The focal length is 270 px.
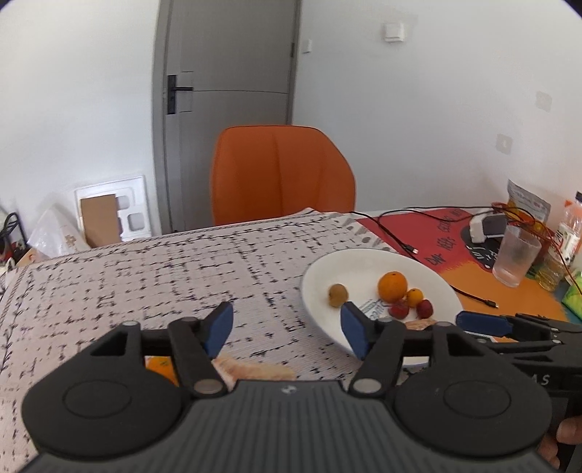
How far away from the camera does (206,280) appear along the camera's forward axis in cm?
35.4

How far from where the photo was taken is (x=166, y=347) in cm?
8.4

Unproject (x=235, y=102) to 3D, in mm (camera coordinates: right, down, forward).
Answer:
(-321, -852, 1467)

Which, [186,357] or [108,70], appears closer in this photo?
[186,357]

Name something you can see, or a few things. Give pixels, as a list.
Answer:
- clear drinking glass (516,260)

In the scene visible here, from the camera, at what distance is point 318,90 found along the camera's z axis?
137.1 centimetres

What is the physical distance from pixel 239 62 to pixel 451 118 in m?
1.241

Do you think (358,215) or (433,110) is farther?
(433,110)

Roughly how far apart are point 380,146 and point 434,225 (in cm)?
59.0

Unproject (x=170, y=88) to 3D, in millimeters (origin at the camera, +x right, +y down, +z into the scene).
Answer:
(-669, -873, 1247)

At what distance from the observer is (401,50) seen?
0.812 metres

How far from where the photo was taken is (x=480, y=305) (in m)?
0.349

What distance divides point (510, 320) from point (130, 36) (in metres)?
1.801

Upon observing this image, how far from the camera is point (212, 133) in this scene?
149.6 cm

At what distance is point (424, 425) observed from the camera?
4.2 centimetres

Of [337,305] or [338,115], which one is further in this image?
[338,115]

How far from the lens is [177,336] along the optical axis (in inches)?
3.24

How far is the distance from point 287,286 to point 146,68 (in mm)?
1510
